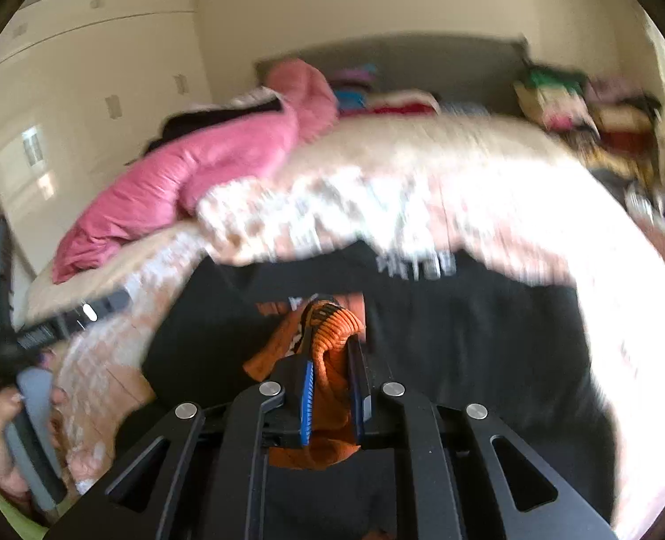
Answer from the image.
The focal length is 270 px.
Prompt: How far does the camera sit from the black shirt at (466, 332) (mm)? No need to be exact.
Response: 224

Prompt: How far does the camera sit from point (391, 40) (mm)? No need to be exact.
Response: 1372

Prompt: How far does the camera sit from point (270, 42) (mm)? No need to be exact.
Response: 1726

